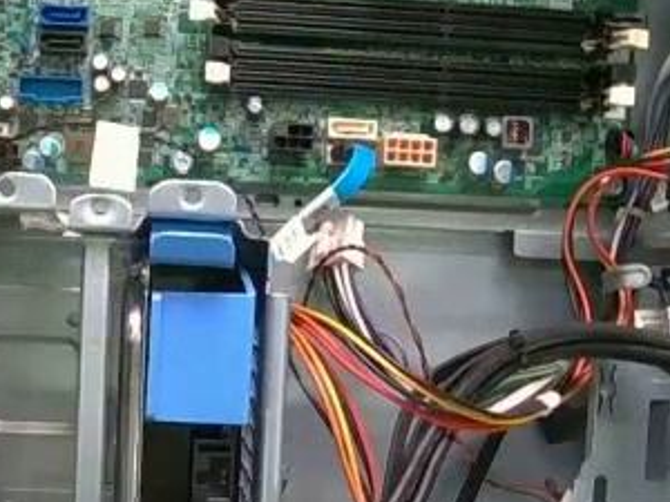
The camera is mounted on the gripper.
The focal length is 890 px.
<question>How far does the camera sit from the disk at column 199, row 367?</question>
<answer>17.4 cm</answer>
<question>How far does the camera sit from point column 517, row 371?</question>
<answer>29.4 cm</answer>
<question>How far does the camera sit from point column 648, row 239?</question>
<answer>32.4 cm</answer>
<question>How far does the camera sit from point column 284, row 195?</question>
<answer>32.5 cm</answer>
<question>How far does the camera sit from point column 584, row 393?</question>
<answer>34.8 cm</answer>
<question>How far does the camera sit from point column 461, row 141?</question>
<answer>33.1 cm</answer>
